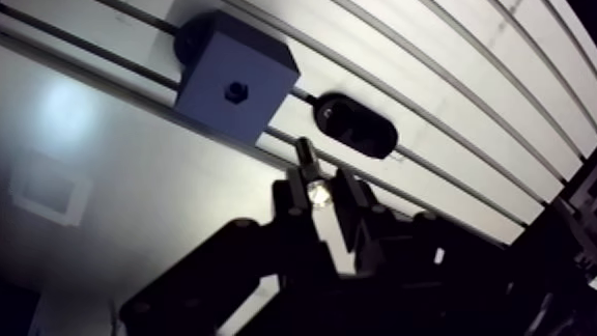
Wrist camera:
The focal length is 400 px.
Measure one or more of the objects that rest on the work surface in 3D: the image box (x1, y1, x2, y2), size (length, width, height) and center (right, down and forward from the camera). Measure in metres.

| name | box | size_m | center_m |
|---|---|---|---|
| blue block with hole | [174, 11, 300, 145] | [0.093, 0.081, 0.068] | [-0.061, -0.084, 0.323] |
| black oval plastic part | [313, 93, 398, 159] | [0.096, 0.042, 0.028] | [0.061, -0.041, 0.403] |

